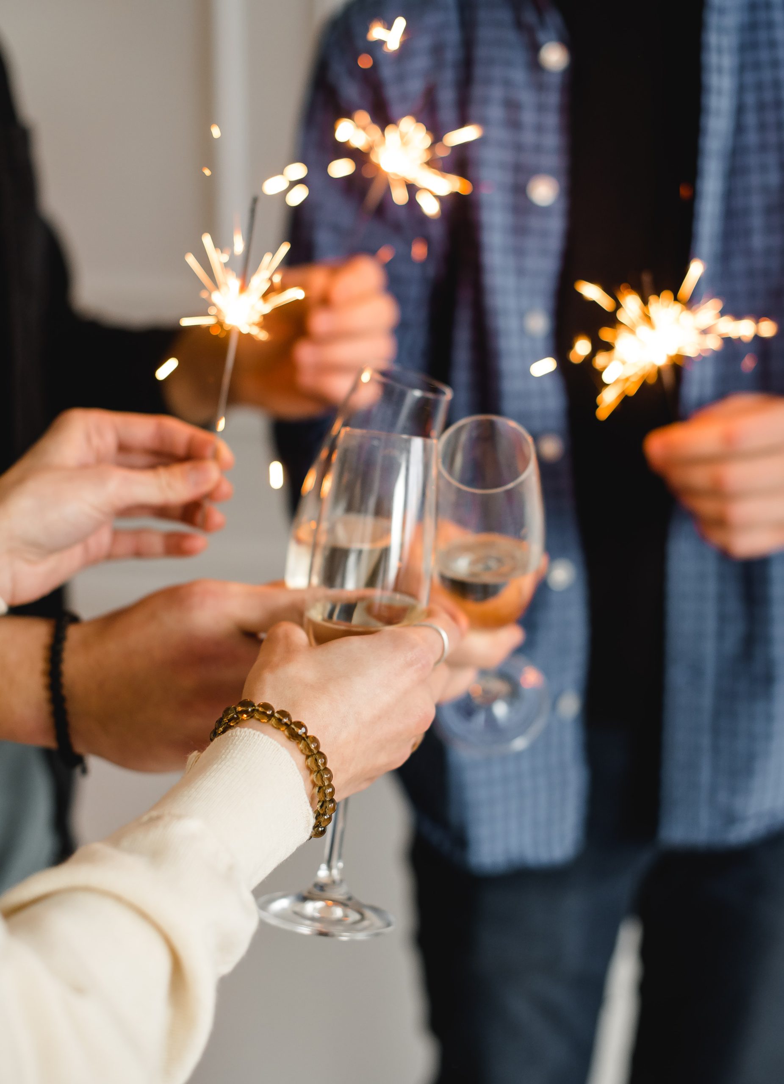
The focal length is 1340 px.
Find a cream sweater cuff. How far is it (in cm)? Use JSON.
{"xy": [244, 800], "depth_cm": 53.5}
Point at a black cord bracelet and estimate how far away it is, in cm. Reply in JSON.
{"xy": [60, 695], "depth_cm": 70.7}
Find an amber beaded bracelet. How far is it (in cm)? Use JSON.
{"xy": [303, 745], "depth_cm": 56.1}
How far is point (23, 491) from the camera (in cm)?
71.3
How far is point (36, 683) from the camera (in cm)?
71.0
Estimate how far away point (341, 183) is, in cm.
97.9
